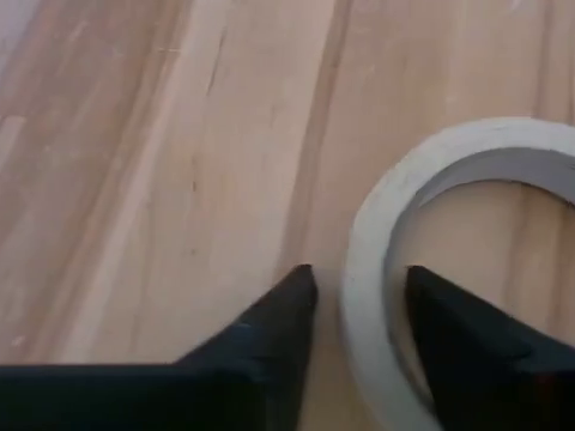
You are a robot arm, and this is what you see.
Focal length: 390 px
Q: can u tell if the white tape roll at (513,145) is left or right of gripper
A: right
